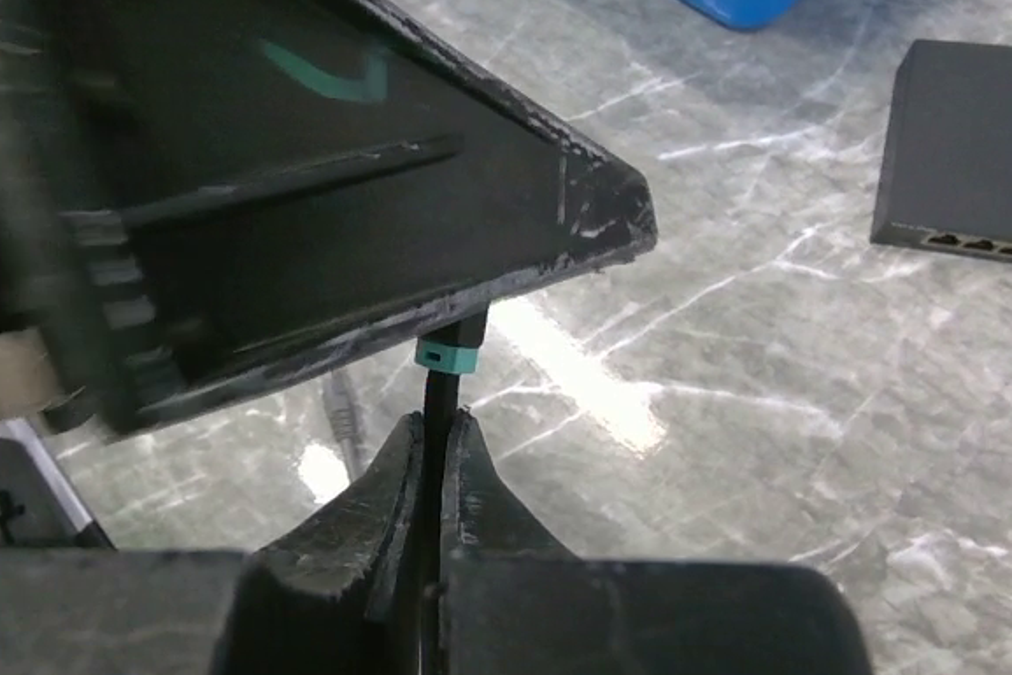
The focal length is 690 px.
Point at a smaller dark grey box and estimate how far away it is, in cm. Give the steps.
Pixel: (944, 200)
Edges: (941, 249), (959, 43)
Size in the image = √((959 − 941)² + (249 − 43)²) = 207 px
Actual size ≈ 10.2 cm
Distance from the camera = focal length × actual size ÷ size in the image = 690 × 10.2 ÷ 207 = 34.0 cm
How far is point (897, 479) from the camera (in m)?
0.308
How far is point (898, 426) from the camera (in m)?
0.313
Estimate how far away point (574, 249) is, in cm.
10.9
